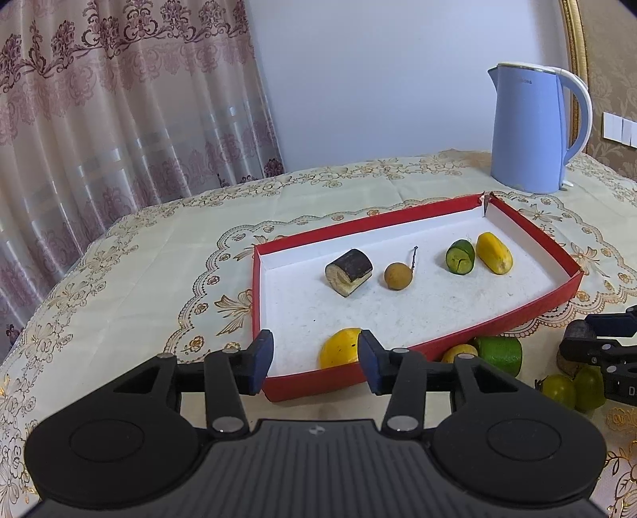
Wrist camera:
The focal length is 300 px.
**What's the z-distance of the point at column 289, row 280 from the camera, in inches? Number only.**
13.1

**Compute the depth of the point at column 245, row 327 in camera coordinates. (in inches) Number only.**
11.4

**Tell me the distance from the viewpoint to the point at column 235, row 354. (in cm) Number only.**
10.0

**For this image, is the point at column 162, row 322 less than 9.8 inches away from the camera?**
no

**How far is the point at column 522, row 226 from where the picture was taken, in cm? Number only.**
29.9

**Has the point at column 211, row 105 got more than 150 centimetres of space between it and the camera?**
no

